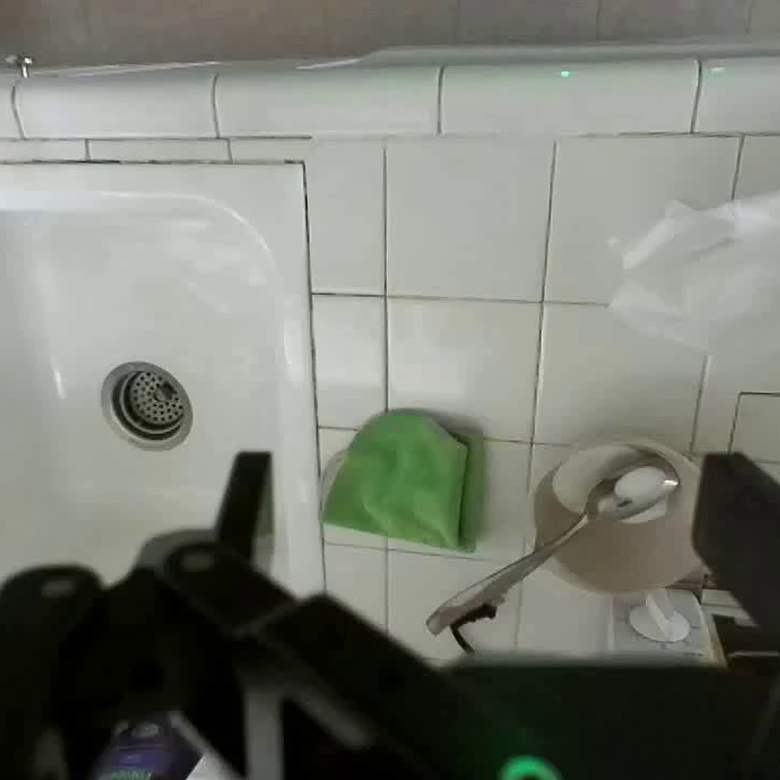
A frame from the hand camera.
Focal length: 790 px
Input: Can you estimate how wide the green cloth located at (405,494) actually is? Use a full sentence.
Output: The span of the green cloth located at (405,494) from edge to edge is 111mm.
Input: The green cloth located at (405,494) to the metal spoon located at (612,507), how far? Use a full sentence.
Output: The actual distance between the green cloth located at (405,494) and the metal spoon located at (612,507) is close to 153mm.
